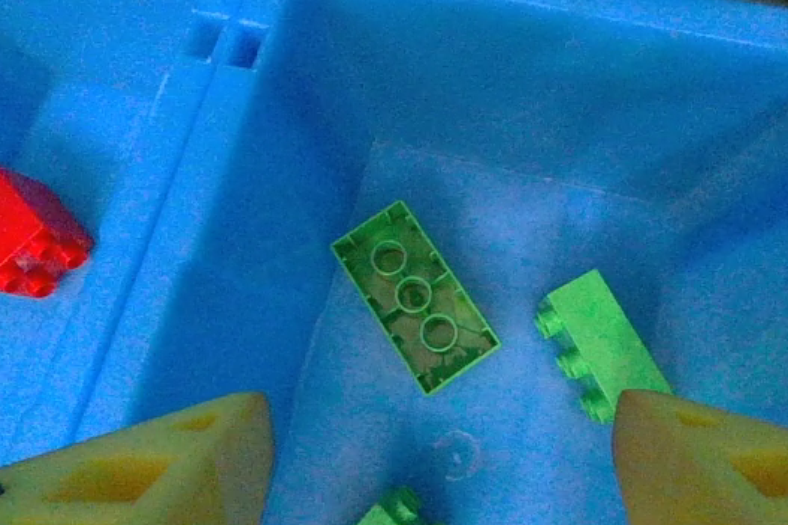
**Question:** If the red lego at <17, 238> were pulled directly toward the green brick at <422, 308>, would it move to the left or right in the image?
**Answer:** right

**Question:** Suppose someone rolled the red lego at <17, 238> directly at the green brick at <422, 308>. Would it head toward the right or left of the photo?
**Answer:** right

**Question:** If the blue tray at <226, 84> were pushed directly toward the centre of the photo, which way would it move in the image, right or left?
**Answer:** right

